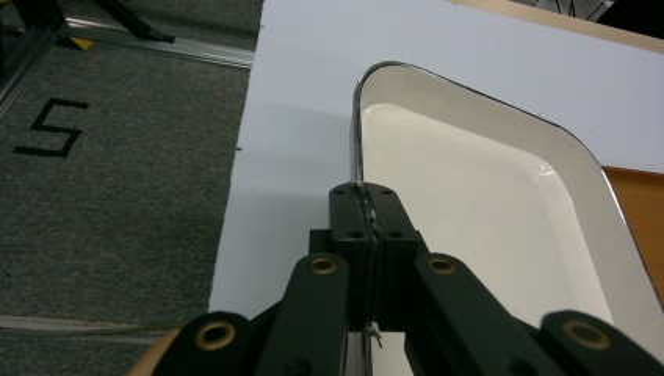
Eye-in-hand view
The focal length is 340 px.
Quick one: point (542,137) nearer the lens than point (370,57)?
yes

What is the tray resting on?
A white surface.

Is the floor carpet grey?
Yes, it's grey.

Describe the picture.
A black robot gripper is held over the edge of a white tray with a dark rim, which rests on a white surface beside a grey carpeted floor.

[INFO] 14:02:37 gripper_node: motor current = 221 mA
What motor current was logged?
221 mA

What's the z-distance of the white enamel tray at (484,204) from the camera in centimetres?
20 centimeters

